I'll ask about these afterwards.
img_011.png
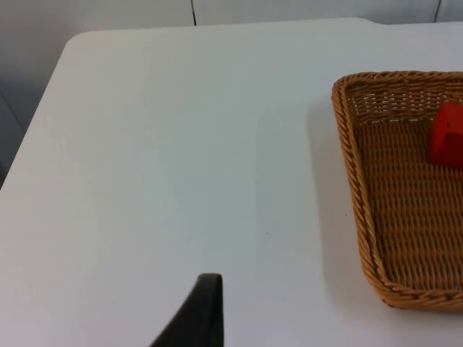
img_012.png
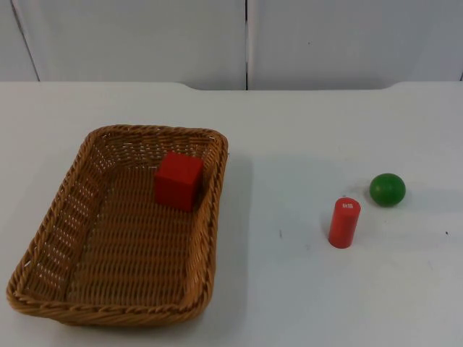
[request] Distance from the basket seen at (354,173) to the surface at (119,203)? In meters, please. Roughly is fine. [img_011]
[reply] 0.26 m
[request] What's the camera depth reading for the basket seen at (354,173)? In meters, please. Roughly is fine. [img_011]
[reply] 0.44 m
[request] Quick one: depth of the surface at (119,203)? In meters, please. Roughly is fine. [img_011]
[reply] 0.50 m
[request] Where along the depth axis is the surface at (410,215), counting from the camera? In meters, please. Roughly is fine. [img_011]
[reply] 0.46 m
